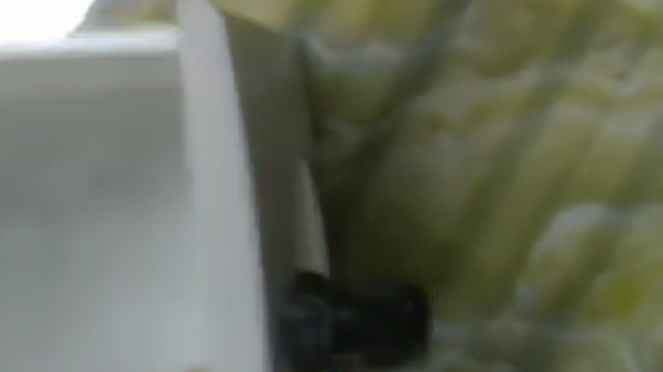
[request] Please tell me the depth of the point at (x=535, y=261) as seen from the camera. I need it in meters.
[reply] Roughly 0.340 m.
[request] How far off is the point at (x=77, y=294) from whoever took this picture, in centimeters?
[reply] Roughly 37.3 cm.
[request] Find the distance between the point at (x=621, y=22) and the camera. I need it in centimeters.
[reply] Roughly 33.1 cm.
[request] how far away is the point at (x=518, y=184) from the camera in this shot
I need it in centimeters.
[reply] Roughly 34.0 cm.
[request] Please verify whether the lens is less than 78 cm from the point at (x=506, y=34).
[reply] Yes.
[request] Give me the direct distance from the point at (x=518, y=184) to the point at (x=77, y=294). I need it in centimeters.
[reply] Roughly 15.1 cm.
